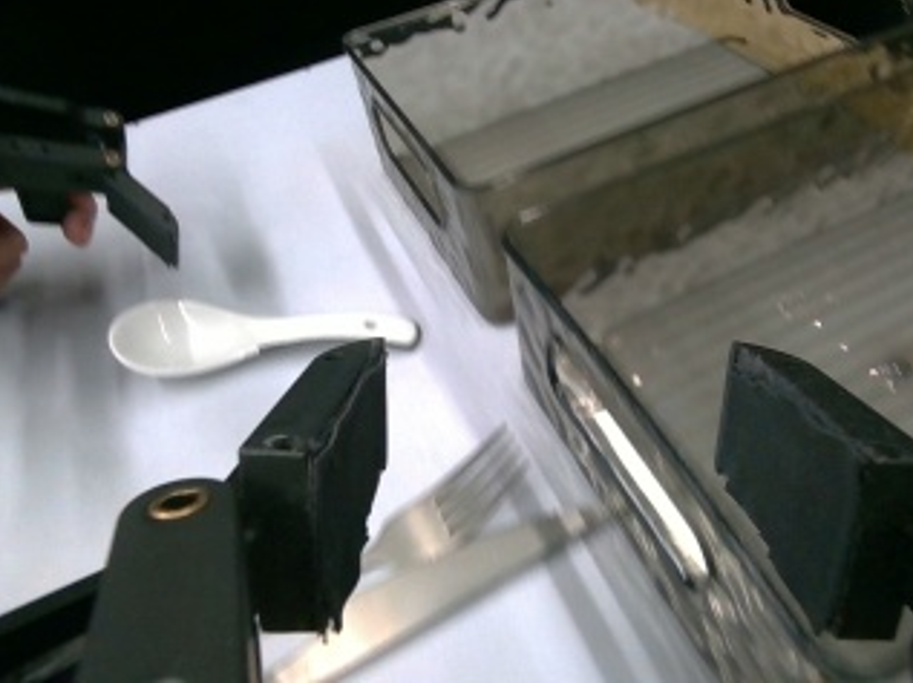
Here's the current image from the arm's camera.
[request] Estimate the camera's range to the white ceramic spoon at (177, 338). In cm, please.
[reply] 28.5 cm
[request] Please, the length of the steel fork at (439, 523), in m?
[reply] 0.063 m
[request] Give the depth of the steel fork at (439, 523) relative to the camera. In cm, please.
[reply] 22.2 cm
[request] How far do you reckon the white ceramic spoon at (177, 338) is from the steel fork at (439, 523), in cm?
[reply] 15.5 cm
